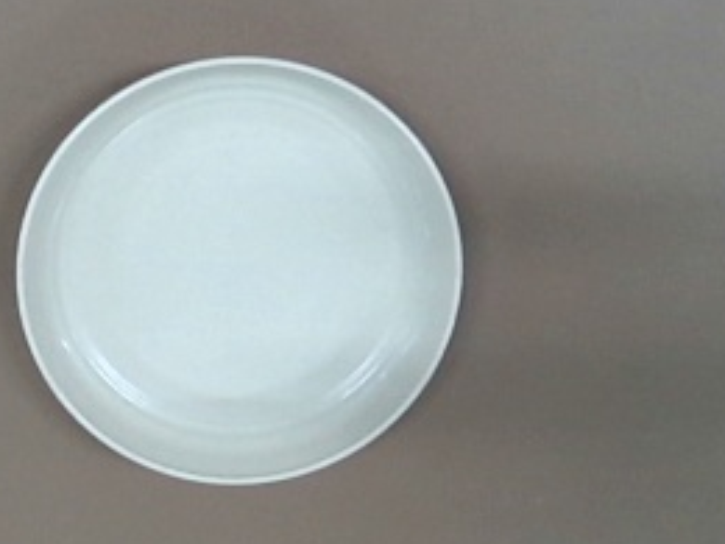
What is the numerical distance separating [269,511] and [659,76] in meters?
0.279

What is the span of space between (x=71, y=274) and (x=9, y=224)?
0.120ft

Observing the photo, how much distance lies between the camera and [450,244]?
491mm

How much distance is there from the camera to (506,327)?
0.532 meters

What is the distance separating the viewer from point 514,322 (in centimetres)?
53.2

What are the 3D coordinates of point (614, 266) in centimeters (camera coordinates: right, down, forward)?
(11.9, -0.3, 53.2)

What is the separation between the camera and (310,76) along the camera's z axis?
46.4 centimetres

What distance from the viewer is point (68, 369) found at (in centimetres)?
48.6

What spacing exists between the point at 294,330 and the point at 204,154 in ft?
0.308

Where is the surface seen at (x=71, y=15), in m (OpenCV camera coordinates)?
(-0.127, -0.112, 0.457)

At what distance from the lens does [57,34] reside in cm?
45.9

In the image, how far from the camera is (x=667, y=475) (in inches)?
22.37

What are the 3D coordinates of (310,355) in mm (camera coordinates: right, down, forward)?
(-26, 39, 514)

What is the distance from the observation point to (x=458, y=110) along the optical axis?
1.633 feet

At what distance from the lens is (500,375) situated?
53.8 cm

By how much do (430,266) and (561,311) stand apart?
76mm

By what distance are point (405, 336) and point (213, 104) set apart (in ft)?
0.457

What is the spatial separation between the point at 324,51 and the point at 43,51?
12.4cm
